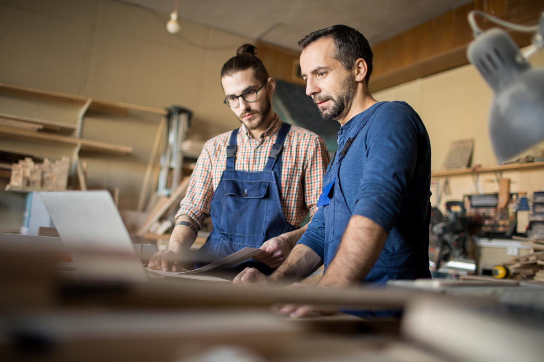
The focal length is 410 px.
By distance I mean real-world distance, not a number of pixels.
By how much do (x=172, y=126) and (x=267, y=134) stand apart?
333cm

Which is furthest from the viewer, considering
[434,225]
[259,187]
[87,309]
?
[434,225]

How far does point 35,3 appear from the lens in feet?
15.0

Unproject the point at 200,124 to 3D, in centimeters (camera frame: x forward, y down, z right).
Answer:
(548, -76, -96)

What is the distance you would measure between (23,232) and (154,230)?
1.18m

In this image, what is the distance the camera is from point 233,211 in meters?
1.90

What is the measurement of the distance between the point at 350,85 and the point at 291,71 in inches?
187

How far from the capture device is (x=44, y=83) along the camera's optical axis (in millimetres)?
4629

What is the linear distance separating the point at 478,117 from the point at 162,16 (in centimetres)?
407

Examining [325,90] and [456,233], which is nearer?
[325,90]

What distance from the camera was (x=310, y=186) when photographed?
1.86 metres

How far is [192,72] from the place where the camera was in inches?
216

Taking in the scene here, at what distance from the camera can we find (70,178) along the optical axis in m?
4.63

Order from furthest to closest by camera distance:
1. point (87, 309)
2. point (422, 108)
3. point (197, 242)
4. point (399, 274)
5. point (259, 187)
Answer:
1. point (422, 108)
2. point (197, 242)
3. point (259, 187)
4. point (399, 274)
5. point (87, 309)

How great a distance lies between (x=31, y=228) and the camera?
360cm

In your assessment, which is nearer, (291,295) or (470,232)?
(291,295)

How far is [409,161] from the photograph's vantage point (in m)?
0.94

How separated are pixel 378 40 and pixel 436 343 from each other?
18.9ft

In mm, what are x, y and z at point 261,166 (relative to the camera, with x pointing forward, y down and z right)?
(1942, -68, -49)

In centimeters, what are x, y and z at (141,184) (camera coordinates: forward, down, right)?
(511, 5, -164)

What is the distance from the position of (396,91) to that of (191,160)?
3056 mm

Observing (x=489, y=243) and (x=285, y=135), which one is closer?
(x=285, y=135)

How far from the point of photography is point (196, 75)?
18.1 feet
